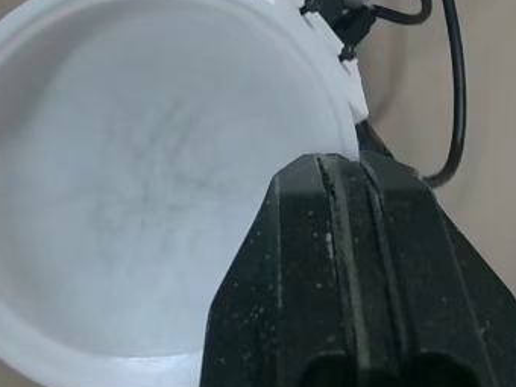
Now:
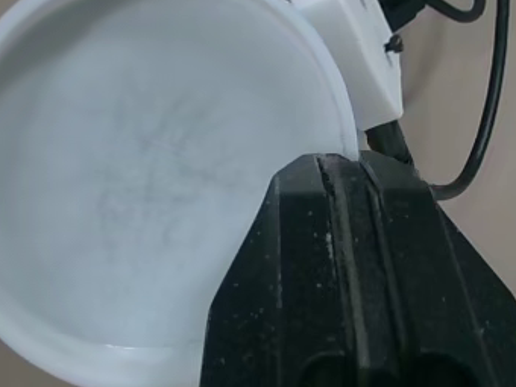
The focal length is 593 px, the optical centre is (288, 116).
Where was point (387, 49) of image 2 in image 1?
[341, 59]
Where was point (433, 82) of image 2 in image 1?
[404, 85]
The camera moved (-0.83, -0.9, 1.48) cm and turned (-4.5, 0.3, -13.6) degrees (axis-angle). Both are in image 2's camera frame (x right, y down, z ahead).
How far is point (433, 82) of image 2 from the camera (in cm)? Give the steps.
In image 1: (404, 85)
Lens distortion: small
With the camera's turn undone = (404, 85) rotated by (4.5, -0.3, 13.6) degrees = (411, 67)
Shift in x = 411 - 433 = -22 px
Pixels from centre = 411 - 288 = 123 px
Depth = (focal length · move right - pixels from centre · move ahead) / shift = (593 · (-0.83) - 123 · 1.48) / (-22) = (-492.19 - 182.04) / (-22) = -674.23 / (-22) = 30.6 cm
